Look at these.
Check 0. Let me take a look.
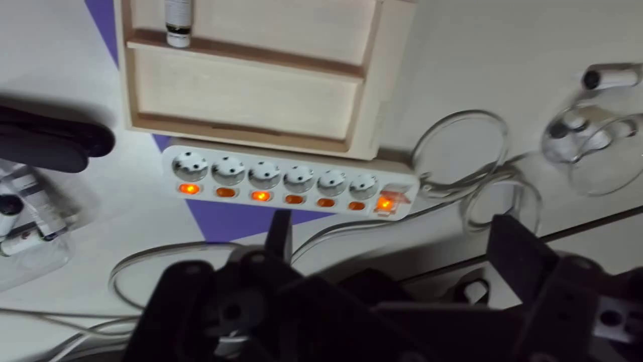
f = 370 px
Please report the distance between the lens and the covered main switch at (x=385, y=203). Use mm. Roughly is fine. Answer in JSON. {"value_mm": 491}
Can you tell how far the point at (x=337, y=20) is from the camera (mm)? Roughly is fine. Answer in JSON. {"value_mm": 391}
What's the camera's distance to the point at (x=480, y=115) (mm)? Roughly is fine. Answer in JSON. {"value_mm": 482}
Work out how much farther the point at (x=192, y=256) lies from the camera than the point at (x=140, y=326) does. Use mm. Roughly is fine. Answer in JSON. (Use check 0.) {"value_mm": 450}
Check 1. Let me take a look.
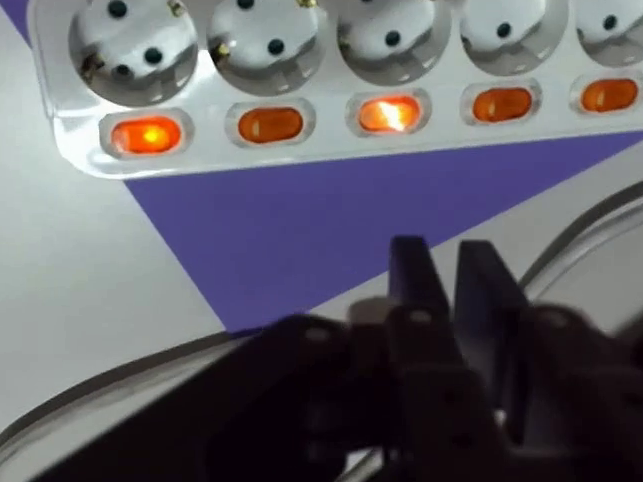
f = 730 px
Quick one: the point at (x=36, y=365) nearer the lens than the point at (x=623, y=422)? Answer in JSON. {"value": false}
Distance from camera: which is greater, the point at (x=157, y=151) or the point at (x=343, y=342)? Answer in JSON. {"value": "point at (x=157, y=151)"}
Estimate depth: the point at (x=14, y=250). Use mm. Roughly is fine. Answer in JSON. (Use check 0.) {"value_mm": 458}
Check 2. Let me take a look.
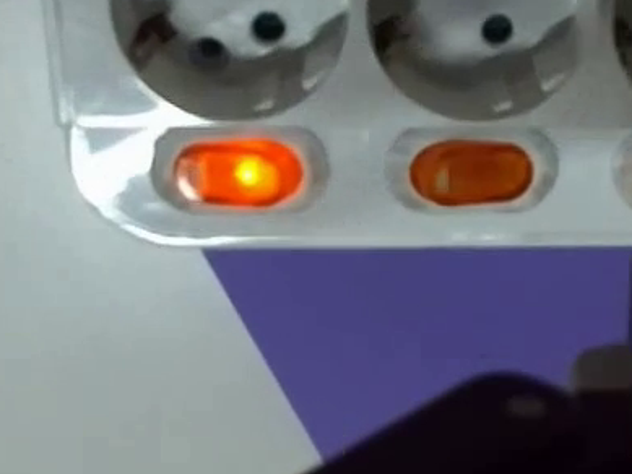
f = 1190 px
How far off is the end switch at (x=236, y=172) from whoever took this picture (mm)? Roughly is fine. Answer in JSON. {"value_mm": 215}
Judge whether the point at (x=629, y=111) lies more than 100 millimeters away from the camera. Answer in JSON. {"value": true}
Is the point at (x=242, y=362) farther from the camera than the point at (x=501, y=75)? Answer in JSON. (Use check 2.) {"value": true}
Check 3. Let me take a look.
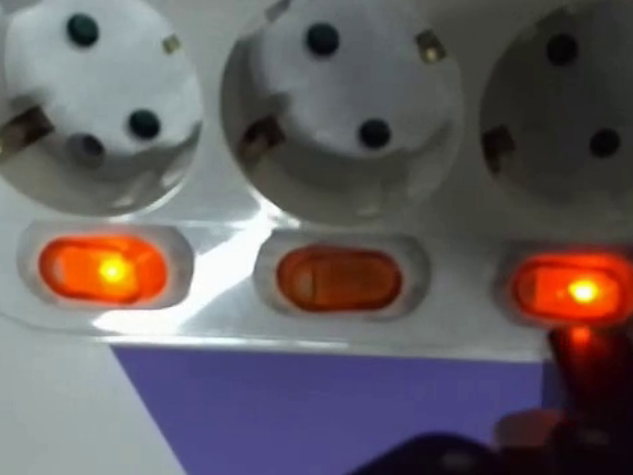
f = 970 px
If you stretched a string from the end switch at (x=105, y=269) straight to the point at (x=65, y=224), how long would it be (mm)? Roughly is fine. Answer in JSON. {"value_mm": 10}
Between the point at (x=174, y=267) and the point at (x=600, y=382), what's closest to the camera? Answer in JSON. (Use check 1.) {"value": "point at (x=600, y=382)"}
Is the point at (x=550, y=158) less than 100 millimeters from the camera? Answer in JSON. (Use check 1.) {"value": false}
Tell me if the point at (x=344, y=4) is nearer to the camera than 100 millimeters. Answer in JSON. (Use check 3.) {"value": false}
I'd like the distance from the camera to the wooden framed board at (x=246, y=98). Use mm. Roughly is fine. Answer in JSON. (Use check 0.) {"value_mm": 421}
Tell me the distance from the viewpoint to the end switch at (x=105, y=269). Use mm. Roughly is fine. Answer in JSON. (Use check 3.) {"value_mm": 175}
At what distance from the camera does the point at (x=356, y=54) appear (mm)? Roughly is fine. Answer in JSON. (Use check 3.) {"value_mm": 172}
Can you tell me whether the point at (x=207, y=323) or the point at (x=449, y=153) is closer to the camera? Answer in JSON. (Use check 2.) {"value": "point at (x=449, y=153)"}
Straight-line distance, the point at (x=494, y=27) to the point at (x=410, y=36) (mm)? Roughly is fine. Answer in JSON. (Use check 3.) {"value_mm": 20}
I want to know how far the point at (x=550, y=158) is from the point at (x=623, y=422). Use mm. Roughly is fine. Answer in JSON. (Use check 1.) {"value_mm": 242}
